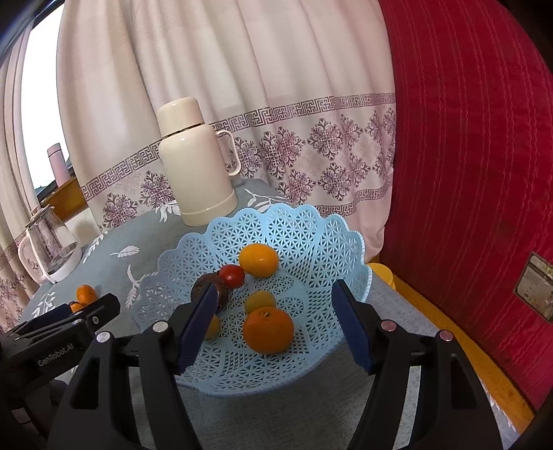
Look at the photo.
Q: From the camera, how far is the spot at x=263, y=149?
A: 254 cm B: 123 cm C: 60 cm
A: C
Q: What's the camera's distance to the spot at x=379, y=162?
A: 116 cm B: 78 cm C: 173 cm D: 257 cm
A: B
Q: How far away from the viewer does the spot at x=410, y=352 sit?
A: 11 cm B: 6 cm C: 3 cm D: 23 cm
A: B
